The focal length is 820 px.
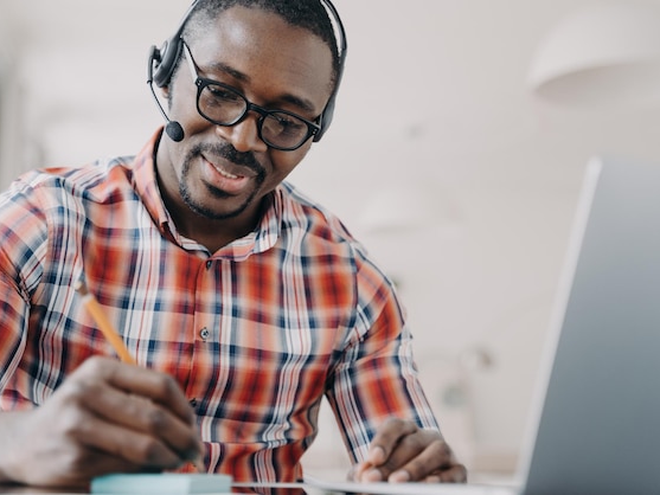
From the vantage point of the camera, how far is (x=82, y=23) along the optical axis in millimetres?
3938

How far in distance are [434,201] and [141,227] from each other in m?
3.03

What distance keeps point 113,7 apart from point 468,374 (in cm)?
442

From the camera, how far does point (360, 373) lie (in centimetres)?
119

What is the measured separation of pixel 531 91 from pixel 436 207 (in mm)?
1635

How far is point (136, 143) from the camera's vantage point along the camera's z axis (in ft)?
19.2

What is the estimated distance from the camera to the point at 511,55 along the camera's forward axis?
4.35 m

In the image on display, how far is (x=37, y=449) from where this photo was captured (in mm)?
594

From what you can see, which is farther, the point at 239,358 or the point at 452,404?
the point at 452,404

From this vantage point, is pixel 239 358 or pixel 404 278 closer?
pixel 239 358

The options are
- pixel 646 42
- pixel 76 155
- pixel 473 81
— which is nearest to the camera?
pixel 646 42

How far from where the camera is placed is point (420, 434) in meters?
0.89

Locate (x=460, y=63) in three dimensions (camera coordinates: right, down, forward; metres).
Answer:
(0.71, -1.00, 4.47)

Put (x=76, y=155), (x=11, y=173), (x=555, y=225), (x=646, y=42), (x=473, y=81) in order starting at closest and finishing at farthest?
(x=646, y=42)
(x=11, y=173)
(x=473, y=81)
(x=76, y=155)
(x=555, y=225)

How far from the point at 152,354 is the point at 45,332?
14 cm

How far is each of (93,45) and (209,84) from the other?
133 inches

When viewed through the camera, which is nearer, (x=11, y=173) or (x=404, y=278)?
(x=11, y=173)

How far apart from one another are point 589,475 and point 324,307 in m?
0.63

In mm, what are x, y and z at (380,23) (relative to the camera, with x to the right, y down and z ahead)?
(246, -1084, 3956)

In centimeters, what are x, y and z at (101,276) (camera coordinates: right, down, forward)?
(-30, 4, 108)

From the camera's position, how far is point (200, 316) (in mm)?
1097

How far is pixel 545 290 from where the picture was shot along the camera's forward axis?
7.24m

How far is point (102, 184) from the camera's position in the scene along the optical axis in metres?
1.16
